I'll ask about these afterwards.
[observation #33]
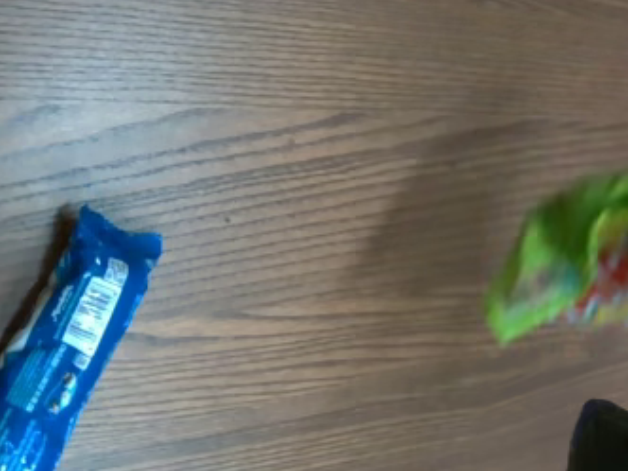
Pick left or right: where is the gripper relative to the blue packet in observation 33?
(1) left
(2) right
2
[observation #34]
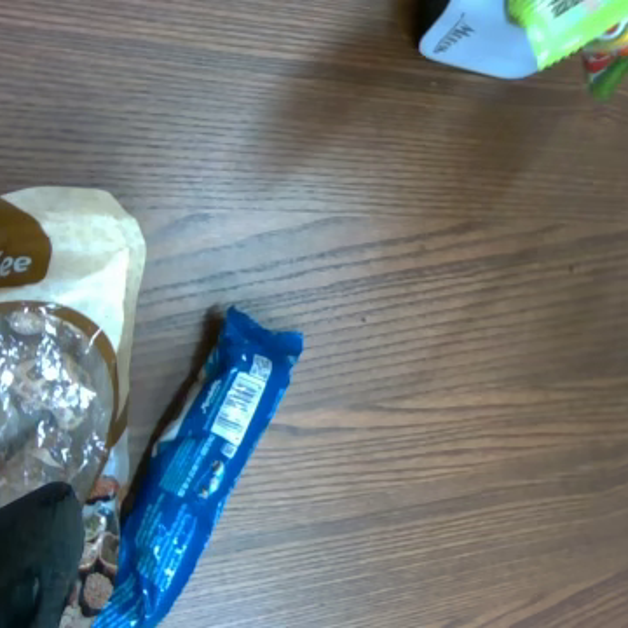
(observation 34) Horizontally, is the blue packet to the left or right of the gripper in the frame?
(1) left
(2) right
1
